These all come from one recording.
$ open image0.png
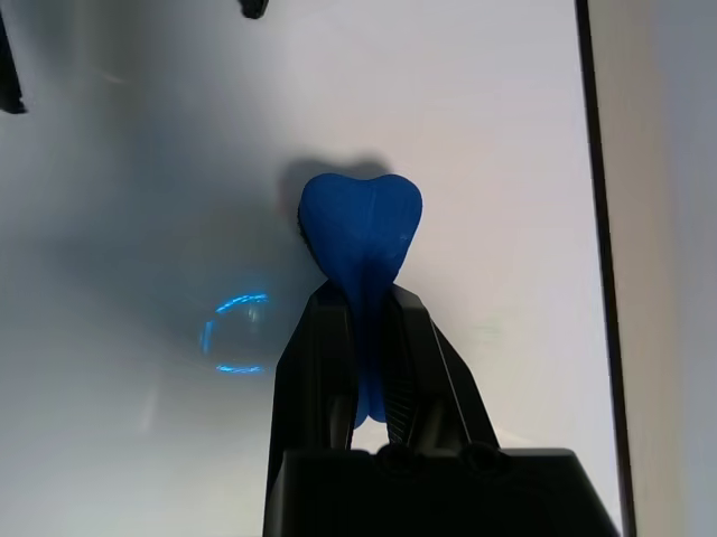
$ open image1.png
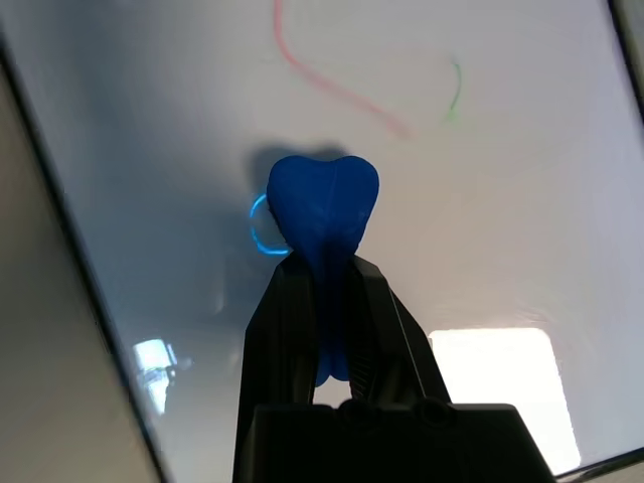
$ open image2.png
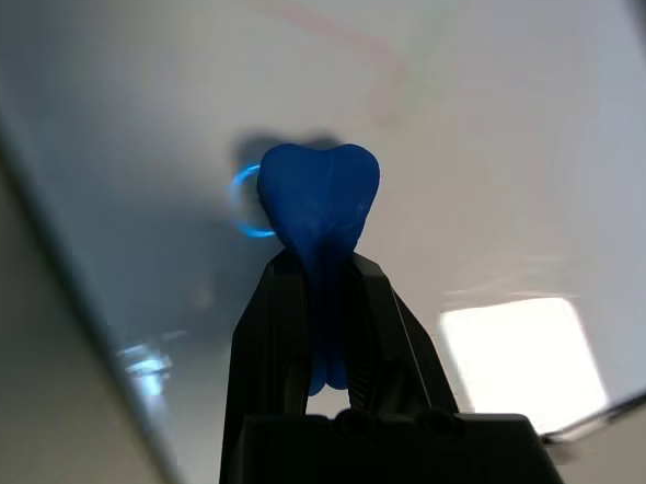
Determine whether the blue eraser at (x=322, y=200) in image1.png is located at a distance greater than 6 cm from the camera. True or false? true
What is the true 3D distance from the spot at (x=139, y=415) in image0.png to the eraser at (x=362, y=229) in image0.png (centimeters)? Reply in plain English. 10.3 cm or so.
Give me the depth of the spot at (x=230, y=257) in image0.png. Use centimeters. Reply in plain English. Its depth is about 15.9 cm.
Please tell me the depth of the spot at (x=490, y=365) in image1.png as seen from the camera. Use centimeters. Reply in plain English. Somewhere near 19.0 cm.
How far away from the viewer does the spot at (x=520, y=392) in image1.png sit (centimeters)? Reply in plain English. Estimated at 19.5 cm.
